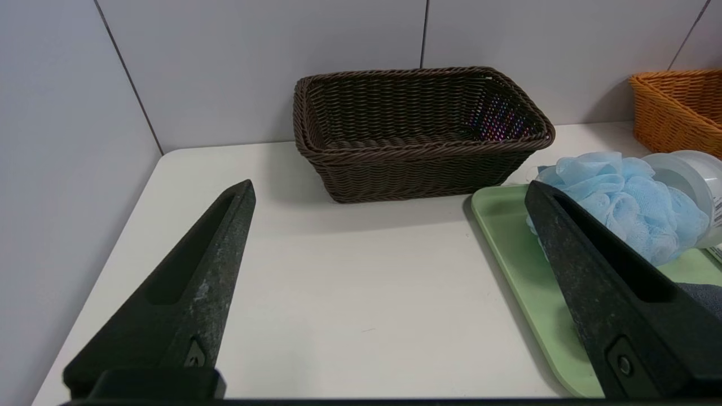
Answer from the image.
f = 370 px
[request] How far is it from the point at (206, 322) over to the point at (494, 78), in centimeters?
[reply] ~53.1 centimeters
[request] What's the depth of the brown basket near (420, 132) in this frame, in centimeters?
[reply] ~57.4 centimeters
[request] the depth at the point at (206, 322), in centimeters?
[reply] ~8.1 centimeters
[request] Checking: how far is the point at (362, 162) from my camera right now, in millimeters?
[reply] ~382 millimeters
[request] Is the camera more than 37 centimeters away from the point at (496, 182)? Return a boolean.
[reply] true
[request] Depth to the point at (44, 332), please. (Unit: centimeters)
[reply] ~33.1 centimeters
